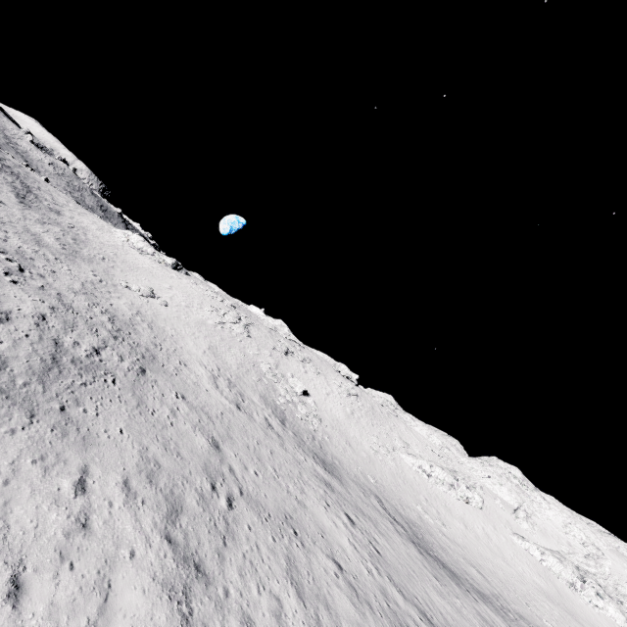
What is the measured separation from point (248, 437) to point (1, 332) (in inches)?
552

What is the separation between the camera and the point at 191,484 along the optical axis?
13.2 metres

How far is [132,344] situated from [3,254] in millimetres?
9937

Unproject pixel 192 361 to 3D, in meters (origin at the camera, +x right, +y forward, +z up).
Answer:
(-10.89, 28.22, -4.28)

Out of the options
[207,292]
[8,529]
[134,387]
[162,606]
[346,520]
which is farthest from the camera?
[207,292]

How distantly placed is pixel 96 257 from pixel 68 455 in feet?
111

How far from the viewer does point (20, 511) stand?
8055mm

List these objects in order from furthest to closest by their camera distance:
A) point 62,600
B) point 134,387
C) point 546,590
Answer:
point 546,590 > point 134,387 > point 62,600

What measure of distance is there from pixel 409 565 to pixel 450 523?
1962 cm

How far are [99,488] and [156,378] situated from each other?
391 inches

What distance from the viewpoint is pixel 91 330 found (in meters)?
19.4

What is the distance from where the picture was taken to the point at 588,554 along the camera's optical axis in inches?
1652

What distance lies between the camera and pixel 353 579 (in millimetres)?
14578

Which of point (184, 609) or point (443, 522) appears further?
point (443, 522)

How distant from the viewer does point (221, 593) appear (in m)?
9.87

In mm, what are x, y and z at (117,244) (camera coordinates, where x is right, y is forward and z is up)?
(-30956, 49406, 10885)

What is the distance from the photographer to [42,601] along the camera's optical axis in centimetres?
686

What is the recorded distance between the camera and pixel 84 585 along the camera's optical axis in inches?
300

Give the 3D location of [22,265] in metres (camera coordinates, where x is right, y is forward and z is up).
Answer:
(-19.67, 21.16, 3.21)

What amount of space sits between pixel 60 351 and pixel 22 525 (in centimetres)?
938

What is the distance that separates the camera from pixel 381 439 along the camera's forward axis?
4425 cm

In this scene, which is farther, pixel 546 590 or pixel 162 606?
pixel 546 590

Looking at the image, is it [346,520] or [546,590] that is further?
[546,590]
